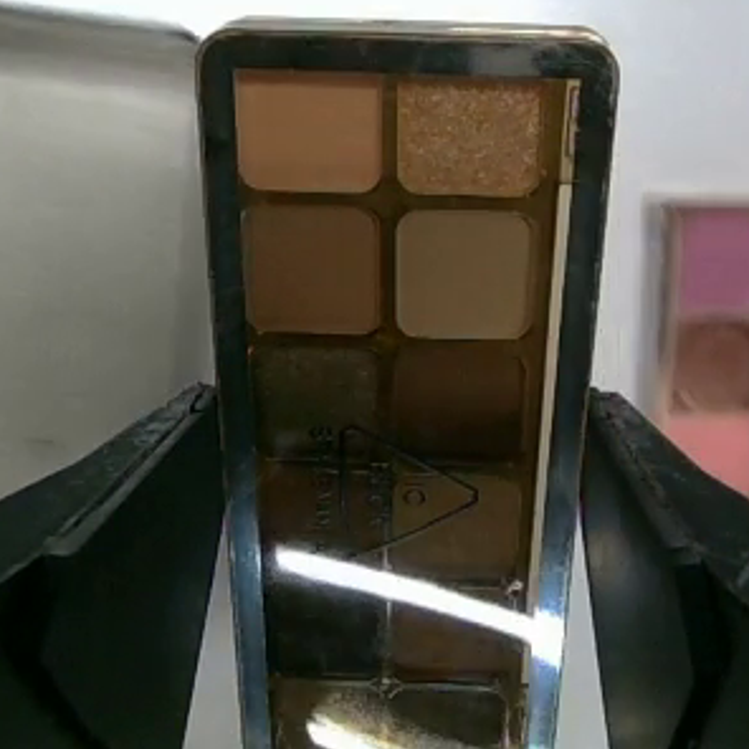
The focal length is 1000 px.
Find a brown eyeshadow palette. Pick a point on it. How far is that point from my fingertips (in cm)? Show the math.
Where the fingertips would meet: pixel (403, 410), depth ≈ 14.9 cm
Brown eyeshadow palette: pixel (403, 175), depth ≈ 11.9 cm
Forward = object depth - fingertip depth = 11.9 - 14.9 = -3.0 cm
Right of the fingertips ≈ 0.1 cm
Down from the fingertips ≈ -3.1 cm
Straight-line distance = √(forward² + right² + down²) = √((-3.0)² + 0.1² + (-3.1)²) = 4.3 cm
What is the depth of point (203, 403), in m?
0.14
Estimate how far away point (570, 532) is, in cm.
13.8
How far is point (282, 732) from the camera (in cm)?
14.9
